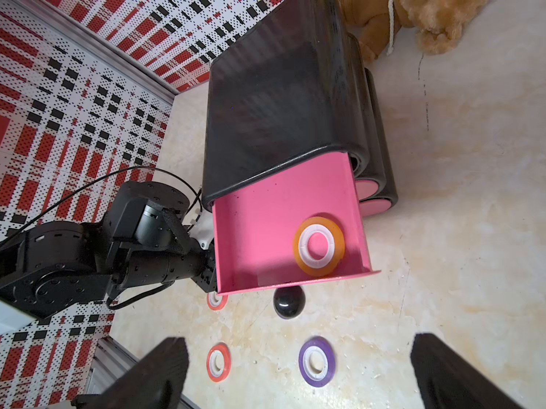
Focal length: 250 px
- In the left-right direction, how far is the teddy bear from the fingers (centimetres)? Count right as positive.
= 18.5
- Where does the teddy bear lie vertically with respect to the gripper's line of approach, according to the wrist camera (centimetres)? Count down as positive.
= -16.2
